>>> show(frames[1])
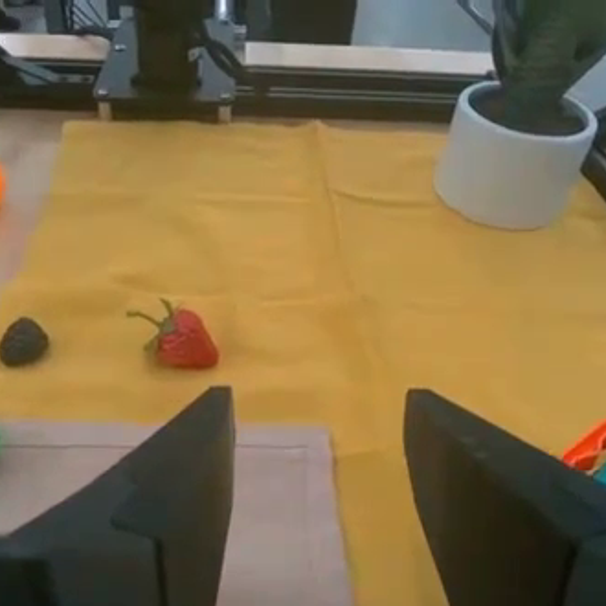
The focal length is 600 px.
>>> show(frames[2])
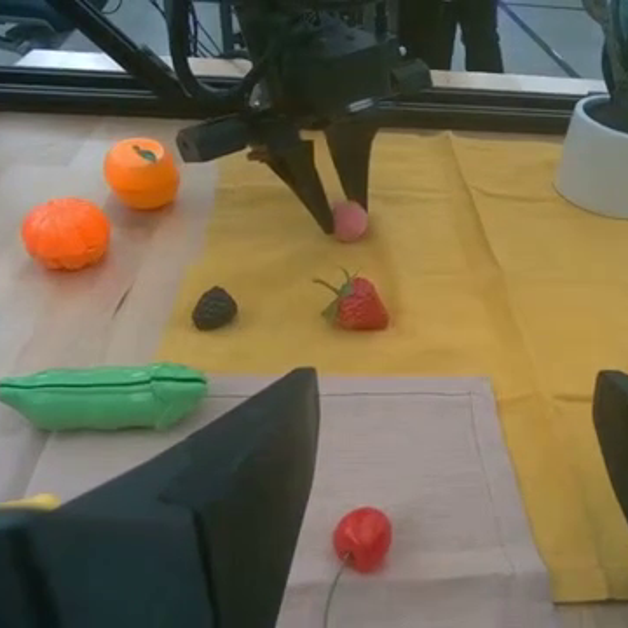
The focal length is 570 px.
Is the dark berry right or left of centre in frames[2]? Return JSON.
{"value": "left"}
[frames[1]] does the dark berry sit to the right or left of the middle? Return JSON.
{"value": "left"}
